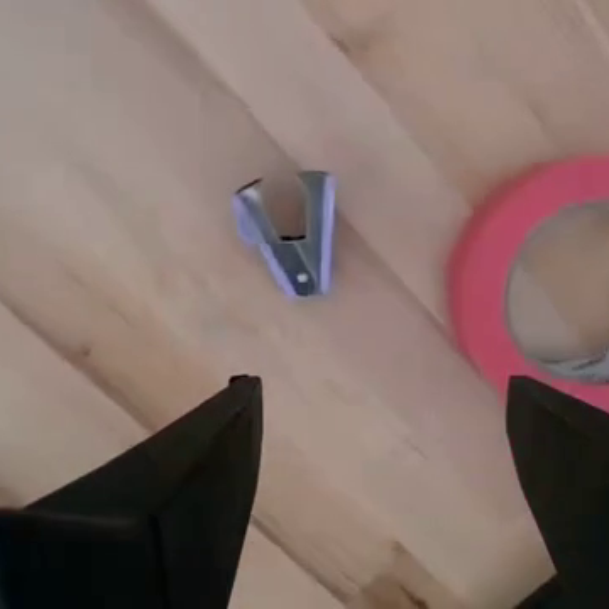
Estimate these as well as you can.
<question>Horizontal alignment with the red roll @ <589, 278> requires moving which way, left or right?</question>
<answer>right</answer>
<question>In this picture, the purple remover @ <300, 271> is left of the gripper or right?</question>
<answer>left</answer>
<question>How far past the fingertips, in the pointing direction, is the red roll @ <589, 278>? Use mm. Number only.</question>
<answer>155</answer>
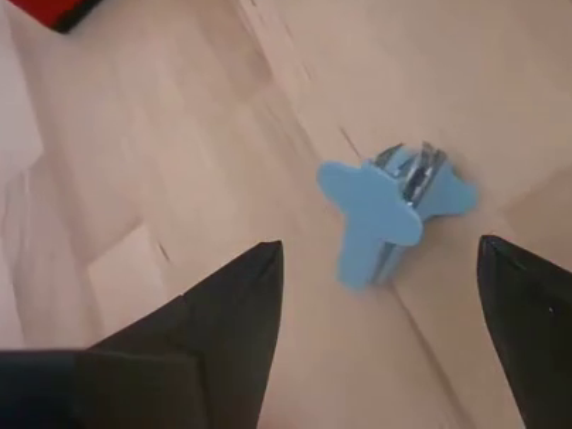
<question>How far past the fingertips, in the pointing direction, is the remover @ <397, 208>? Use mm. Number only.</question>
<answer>24</answer>
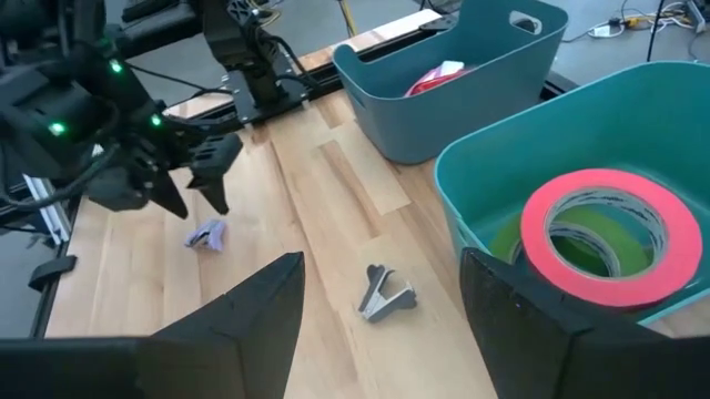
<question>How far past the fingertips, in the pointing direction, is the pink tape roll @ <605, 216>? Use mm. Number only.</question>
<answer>190</answer>
